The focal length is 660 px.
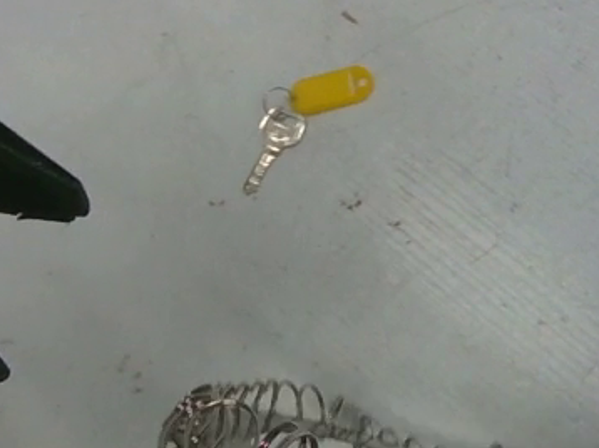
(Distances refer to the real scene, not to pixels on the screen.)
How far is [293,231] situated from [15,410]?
18.8cm

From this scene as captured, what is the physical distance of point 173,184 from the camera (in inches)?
14.61

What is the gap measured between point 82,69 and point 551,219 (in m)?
0.296

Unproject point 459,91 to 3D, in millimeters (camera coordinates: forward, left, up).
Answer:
(324, -79, 66)

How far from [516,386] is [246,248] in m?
0.147

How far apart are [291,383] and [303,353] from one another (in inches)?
0.60

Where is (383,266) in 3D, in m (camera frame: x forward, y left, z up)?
(0.316, -0.040, -0.020)

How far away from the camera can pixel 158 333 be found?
351mm

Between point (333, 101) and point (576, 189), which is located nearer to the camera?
point (576, 189)

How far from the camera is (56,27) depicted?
1.427ft

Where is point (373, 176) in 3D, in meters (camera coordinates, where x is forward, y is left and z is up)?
(0.329, -0.037, 0.024)

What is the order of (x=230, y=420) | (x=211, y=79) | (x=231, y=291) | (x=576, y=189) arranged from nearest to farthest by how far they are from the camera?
(x=576, y=189)
(x=230, y=420)
(x=231, y=291)
(x=211, y=79)

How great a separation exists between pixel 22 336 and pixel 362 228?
20.8 centimetres

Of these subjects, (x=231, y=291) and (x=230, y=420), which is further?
(x=231, y=291)

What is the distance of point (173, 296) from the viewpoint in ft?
1.160

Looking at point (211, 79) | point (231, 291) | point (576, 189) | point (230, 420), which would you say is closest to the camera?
point (576, 189)

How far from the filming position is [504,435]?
28.0 centimetres

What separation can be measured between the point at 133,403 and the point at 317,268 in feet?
0.396

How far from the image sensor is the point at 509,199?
303 millimetres

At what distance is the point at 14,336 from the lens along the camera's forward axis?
38.5 centimetres

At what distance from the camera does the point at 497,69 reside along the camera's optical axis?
0.320 metres

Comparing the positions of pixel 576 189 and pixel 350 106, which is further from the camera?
pixel 350 106

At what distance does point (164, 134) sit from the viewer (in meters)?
0.382
